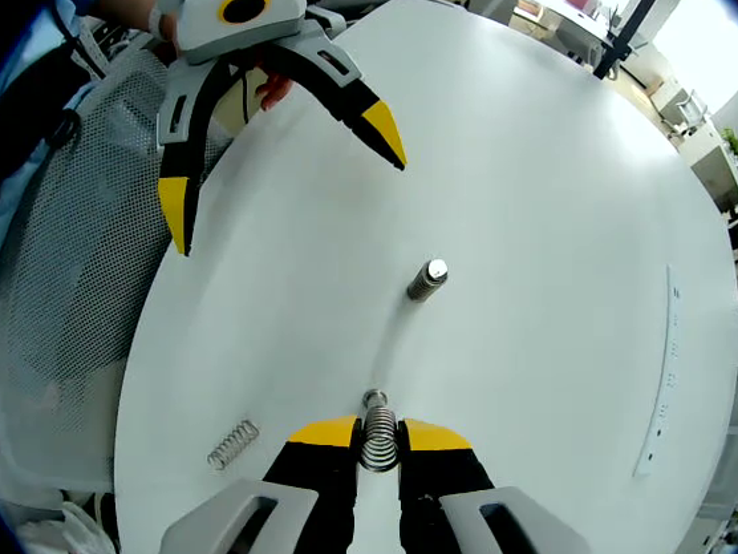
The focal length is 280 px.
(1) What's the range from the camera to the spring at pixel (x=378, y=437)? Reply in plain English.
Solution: The depth is 9.2 cm.
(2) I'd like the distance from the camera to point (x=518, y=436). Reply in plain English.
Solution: It's 17.8 cm away.
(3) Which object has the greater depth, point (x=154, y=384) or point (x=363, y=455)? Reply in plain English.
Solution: Probably point (x=154, y=384).
